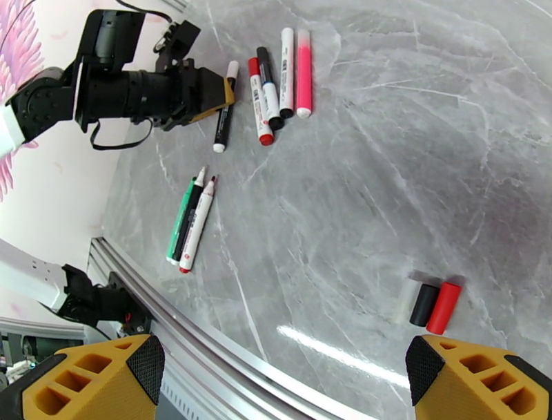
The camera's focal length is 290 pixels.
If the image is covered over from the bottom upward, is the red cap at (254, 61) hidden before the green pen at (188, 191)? no
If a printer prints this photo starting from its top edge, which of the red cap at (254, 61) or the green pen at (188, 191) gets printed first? the red cap
